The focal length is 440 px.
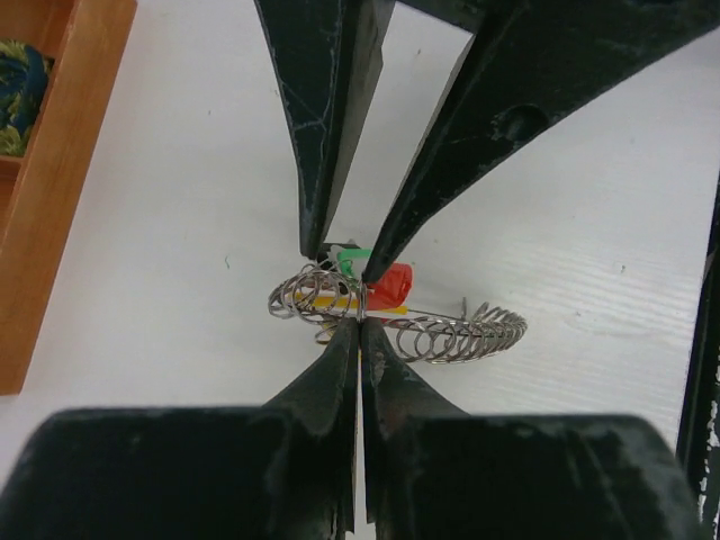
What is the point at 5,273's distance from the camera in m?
0.31

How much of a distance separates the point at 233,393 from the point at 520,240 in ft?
0.72

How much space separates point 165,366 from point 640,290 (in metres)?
0.32

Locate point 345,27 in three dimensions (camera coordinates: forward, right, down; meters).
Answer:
(0.078, -0.004, -0.043)

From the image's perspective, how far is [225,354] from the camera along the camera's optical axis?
30.9cm

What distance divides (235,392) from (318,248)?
0.668 ft

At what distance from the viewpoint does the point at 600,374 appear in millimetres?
262

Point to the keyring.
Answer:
(456, 333)

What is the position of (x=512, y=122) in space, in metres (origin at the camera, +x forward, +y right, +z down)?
(0.078, 0.026, -0.026)

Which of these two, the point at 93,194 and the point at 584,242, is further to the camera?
the point at 93,194

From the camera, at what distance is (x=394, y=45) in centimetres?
32.7

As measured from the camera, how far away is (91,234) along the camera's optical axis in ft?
1.14

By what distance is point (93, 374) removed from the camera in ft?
1.07

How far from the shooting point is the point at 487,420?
3.3cm

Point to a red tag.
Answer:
(390, 285)

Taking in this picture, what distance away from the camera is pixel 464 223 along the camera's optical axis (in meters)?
0.29

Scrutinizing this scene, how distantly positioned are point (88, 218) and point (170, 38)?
16.6 cm

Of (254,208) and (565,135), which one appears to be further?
(254,208)
